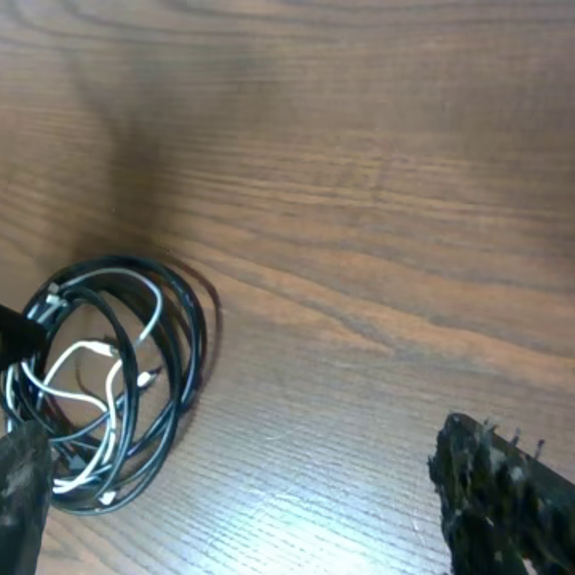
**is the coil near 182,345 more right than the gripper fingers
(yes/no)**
No.

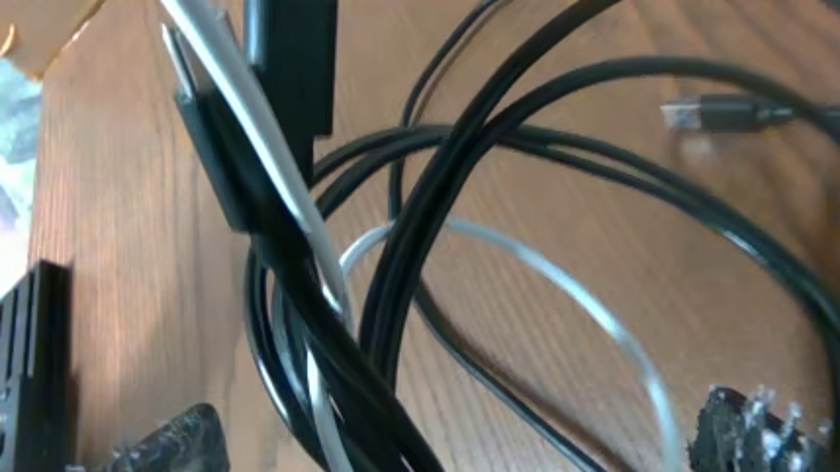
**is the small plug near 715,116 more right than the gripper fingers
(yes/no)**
Yes.

